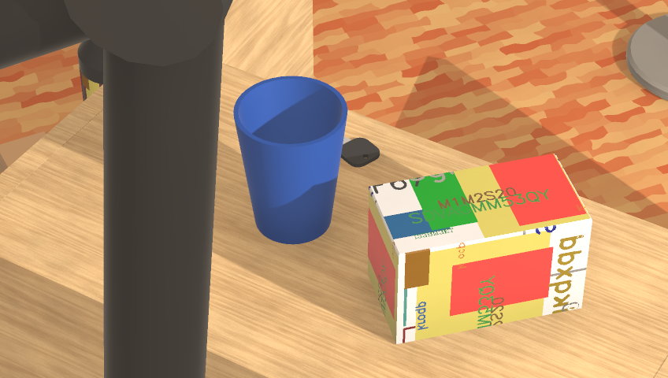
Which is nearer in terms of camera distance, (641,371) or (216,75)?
(216,75)

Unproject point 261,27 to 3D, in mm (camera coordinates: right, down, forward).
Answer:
(-59, -131, 1457)

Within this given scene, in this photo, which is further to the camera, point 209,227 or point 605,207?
point 605,207

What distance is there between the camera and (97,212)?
3.850 feet

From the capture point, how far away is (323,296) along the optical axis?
1114 mm

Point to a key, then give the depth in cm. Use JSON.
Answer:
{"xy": [359, 152], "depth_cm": 121.4}

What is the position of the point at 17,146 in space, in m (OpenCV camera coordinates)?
(-0.265, -0.035, 1.501)

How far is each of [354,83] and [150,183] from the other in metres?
0.867

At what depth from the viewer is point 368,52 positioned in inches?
65.79

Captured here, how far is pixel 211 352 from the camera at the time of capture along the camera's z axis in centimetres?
107.8

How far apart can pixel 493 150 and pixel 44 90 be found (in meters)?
0.411

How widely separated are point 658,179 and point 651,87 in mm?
117

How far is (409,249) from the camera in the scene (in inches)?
40.81

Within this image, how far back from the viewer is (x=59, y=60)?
5.458ft

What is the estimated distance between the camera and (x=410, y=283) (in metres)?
1.051

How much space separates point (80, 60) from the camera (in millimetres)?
1500

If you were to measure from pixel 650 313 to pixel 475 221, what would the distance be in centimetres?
13.4

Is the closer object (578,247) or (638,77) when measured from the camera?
(578,247)
